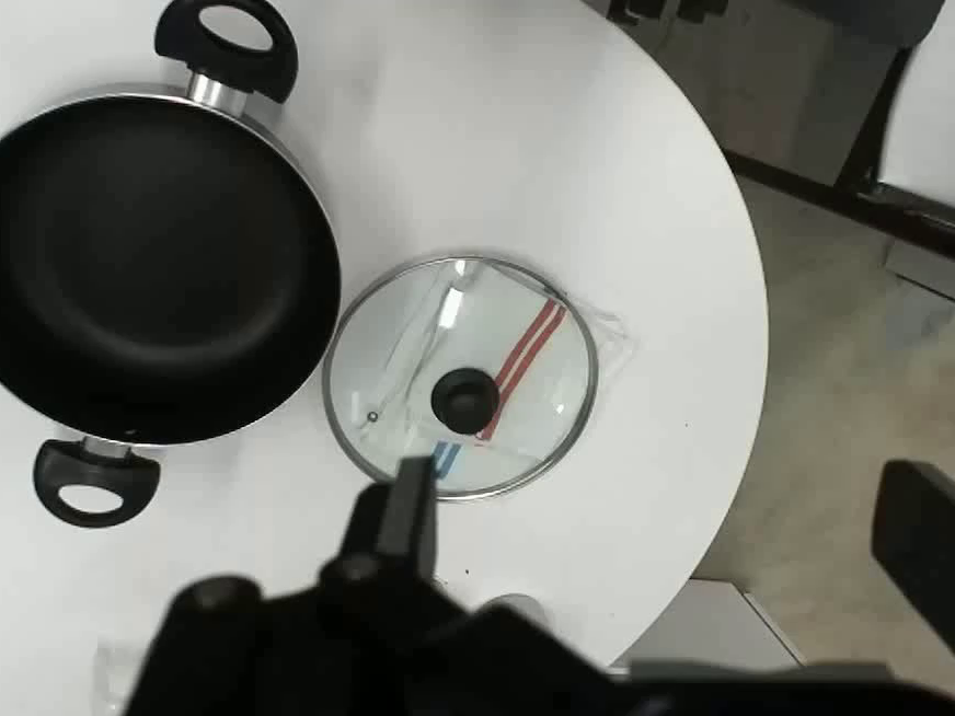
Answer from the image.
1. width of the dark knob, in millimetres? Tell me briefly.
Around 62 millimetres across.
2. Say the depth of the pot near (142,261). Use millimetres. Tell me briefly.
About 628 millimetres from the camera.
